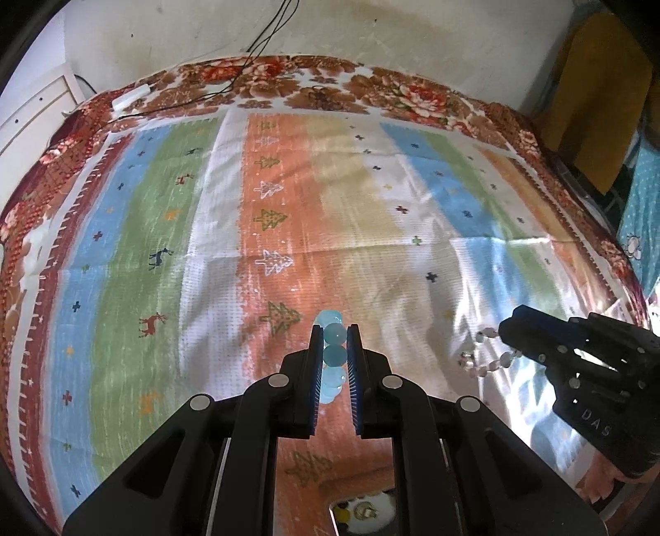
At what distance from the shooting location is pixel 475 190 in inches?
18.35

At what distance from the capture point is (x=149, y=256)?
250 mm

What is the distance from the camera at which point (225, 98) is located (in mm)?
520

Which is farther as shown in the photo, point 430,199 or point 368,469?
point 430,199

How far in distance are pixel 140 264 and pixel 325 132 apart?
422 millimetres

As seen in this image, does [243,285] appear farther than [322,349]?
Yes

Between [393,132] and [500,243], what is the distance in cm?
36.1

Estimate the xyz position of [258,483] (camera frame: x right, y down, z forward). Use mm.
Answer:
(-17, 46, 39)

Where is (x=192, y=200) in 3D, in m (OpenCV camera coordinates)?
(-0.205, -0.104, 0.314)

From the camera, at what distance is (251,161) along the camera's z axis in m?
0.382

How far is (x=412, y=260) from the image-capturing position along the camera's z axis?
31.8 cm

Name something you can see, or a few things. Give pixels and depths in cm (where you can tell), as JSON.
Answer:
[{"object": "white adapter", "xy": [130, 97]}, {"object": "striped cloth", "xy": [268, 215], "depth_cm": 32.3}, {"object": "pink bracelet", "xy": [489, 359]}, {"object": "floral bedspread", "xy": [396, 91], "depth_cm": 66.9}, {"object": "light blue bead bracelet", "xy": [332, 355]}]

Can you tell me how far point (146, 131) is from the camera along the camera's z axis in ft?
1.337

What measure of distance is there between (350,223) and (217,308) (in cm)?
19.8

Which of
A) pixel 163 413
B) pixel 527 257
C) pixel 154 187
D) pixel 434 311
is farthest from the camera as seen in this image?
pixel 527 257

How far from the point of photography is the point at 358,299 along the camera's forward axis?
0.905ft

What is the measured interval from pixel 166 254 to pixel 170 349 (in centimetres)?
11.9

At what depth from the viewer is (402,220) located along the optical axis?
1.161 feet
